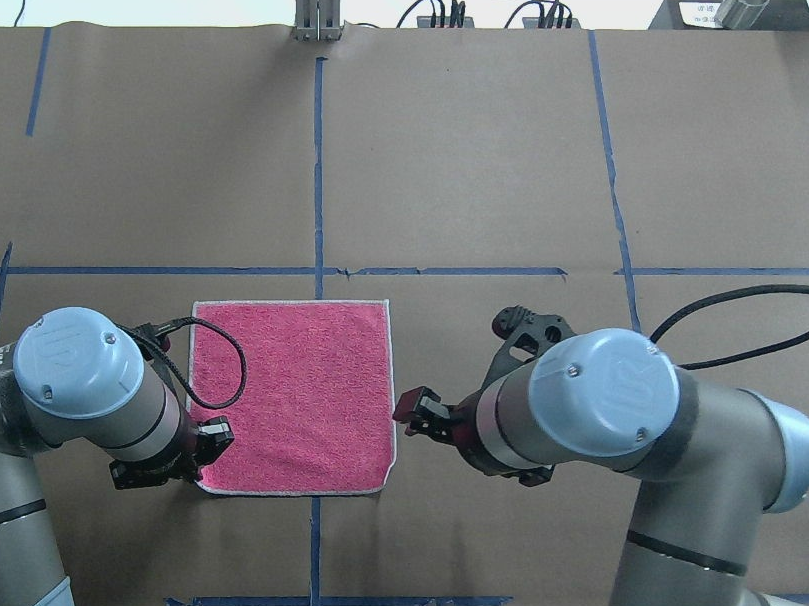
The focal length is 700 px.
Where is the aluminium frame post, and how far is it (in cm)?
(317, 18), 99.2 cm
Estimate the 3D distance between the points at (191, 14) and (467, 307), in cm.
73.1
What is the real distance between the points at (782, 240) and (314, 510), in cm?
70.7
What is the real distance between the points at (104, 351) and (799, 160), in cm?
97.9
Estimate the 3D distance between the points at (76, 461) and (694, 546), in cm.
63.9
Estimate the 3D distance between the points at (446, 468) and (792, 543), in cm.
39.4
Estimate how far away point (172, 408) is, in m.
0.585
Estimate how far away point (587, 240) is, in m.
0.919
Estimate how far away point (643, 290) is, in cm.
89.2
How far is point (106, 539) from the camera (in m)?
0.776
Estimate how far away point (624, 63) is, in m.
1.020
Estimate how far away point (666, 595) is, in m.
0.441
